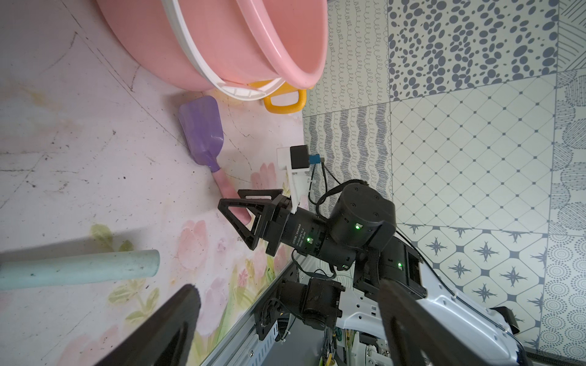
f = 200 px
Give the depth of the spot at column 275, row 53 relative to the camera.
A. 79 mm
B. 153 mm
B

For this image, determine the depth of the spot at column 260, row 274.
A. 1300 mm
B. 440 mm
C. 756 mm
B

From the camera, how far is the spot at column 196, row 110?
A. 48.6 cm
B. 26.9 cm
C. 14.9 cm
B

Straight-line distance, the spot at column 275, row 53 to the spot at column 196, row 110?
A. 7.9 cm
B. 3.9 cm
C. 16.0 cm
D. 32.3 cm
C

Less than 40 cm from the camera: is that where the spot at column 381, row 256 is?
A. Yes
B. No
A

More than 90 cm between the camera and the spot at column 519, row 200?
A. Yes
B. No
B

